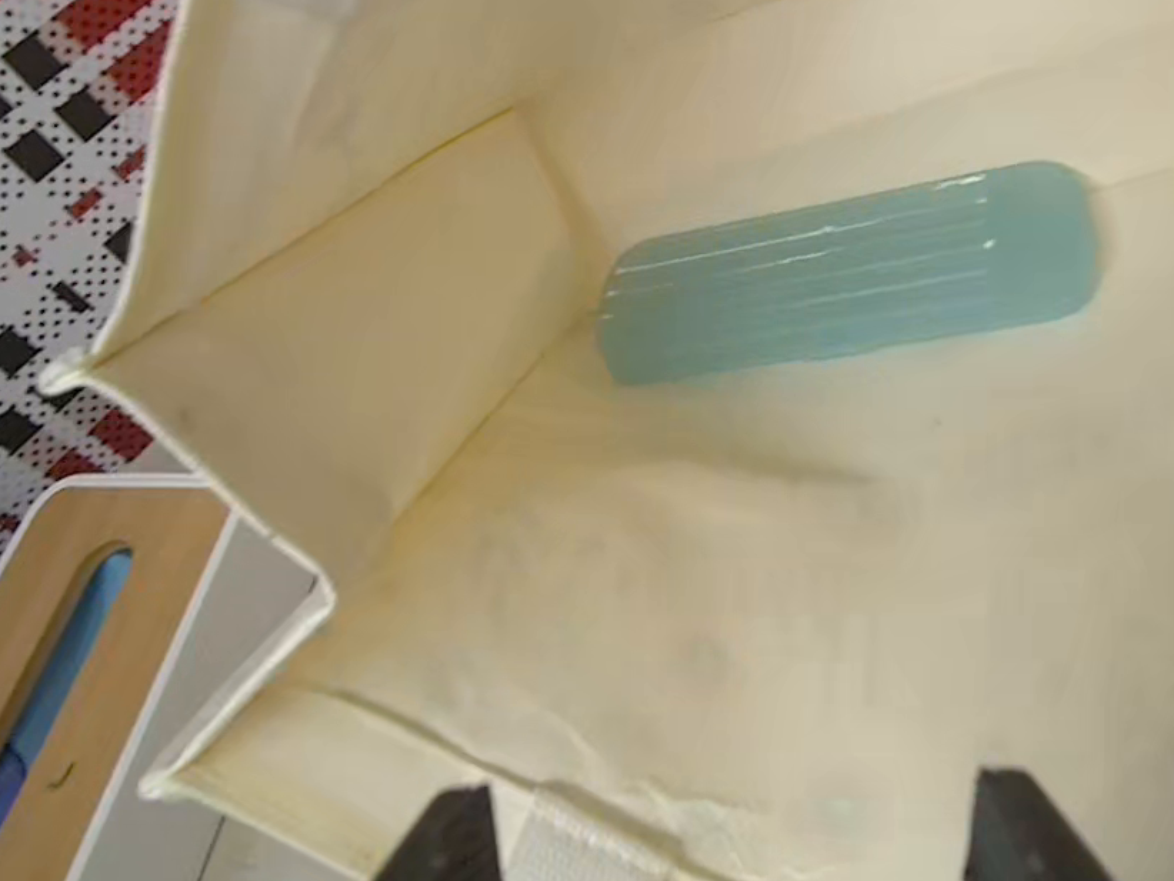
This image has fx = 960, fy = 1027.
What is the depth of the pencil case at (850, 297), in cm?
33.4
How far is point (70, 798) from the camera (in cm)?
36.7
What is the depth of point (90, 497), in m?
0.46
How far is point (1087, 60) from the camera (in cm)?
31.5
